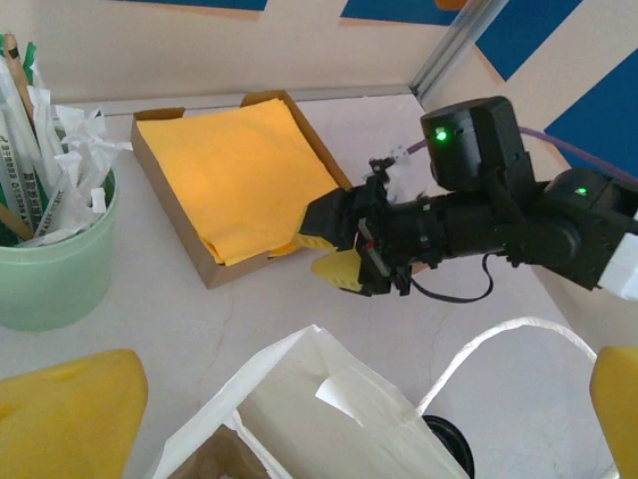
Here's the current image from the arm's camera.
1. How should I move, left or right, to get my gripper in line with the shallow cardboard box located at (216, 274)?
left
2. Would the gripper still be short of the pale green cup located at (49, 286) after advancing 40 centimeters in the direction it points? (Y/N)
N
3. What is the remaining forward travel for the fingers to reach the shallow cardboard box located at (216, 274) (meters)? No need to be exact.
0.30 meters
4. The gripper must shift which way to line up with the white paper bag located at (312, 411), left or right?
left
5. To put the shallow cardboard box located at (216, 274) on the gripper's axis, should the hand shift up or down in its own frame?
down
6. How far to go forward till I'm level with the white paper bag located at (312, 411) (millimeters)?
130 millimeters
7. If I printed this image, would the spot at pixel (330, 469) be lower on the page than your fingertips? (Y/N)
Y
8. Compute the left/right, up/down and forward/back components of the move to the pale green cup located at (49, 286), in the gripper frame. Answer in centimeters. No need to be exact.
left by 23 centimeters, down by 12 centimeters, forward by 20 centimeters
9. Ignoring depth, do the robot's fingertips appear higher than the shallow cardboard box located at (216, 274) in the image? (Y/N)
N
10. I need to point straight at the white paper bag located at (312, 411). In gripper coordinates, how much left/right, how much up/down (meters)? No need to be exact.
left by 0.03 meters, down by 0.17 meters
